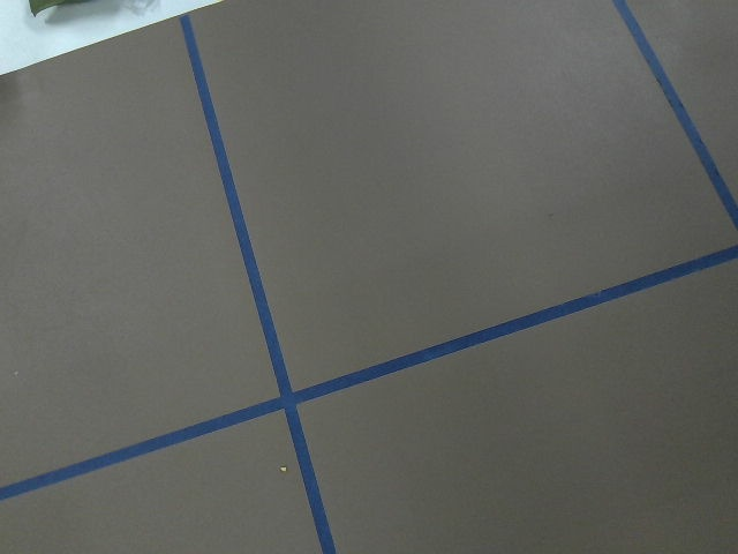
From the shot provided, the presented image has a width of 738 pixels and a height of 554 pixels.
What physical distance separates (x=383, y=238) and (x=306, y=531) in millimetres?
241

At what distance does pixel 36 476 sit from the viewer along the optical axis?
1.420 feet

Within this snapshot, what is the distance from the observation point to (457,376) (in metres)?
0.426

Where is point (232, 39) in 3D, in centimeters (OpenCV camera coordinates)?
(-13.4, -23.5, 52.5)

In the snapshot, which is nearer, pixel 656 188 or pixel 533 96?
pixel 656 188

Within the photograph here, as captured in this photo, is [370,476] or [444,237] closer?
[370,476]

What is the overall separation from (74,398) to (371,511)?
0.862 feet

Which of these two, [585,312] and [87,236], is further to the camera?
[87,236]

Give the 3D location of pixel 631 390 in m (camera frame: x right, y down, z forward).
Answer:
(0.203, 0.086, 0.415)

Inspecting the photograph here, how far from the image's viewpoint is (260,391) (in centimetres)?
43.7

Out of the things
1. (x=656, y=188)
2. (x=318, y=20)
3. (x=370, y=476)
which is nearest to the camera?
(x=370, y=476)

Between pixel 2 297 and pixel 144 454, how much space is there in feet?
0.643

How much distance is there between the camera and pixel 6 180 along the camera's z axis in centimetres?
50.5

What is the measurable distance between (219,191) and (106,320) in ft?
0.488

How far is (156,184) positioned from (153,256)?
7.0 cm

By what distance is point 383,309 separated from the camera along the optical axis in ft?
1.461

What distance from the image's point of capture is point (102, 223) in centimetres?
48.6

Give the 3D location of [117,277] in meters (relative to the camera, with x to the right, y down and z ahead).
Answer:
(-0.222, -0.002, 0.471)

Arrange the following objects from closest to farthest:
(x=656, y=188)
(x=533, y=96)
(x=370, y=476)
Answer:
1. (x=370, y=476)
2. (x=656, y=188)
3. (x=533, y=96)

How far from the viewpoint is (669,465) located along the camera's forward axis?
400 mm

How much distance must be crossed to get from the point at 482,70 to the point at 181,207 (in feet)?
0.993

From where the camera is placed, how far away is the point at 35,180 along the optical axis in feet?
1.649

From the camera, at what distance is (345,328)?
444mm
